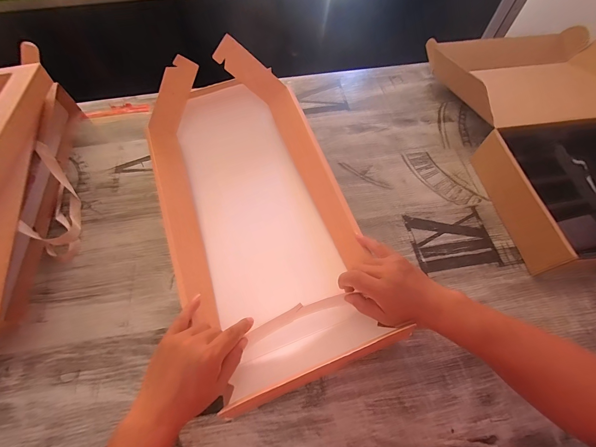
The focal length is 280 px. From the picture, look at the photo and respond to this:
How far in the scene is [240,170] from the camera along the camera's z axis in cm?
58.5

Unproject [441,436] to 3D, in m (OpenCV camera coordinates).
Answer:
(0.191, 0.284, 0.374)

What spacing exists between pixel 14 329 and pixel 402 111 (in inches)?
33.05

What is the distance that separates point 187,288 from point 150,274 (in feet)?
0.371

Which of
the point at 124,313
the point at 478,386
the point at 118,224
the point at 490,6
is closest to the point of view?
the point at 478,386

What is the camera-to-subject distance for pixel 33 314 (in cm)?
45.5

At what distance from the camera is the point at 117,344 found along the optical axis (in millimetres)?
431

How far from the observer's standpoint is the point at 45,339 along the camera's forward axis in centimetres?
43.9

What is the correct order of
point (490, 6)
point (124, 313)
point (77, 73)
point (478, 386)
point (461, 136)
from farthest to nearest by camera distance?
point (77, 73) > point (490, 6) > point (461, 136) > point (124, 313) > point (478, 386)

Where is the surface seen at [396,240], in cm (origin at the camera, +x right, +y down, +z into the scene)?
(17.7, 3.0, 50.4)

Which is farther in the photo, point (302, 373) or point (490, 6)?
point (490, 6)

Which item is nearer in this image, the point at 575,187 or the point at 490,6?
the point at 575,187

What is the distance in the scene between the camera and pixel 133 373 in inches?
16.22

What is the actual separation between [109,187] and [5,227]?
0.181m

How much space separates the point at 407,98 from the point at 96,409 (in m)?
0.831

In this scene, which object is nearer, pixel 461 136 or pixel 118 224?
pixel 118 224

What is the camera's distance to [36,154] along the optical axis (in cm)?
53.5

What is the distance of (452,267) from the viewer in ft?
1.564

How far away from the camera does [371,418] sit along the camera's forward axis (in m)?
0.383

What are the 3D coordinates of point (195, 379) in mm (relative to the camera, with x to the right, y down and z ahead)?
(-113, 172, 310)

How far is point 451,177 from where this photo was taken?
0.564m

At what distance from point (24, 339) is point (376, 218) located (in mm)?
607

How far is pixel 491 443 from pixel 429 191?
15.64 inches
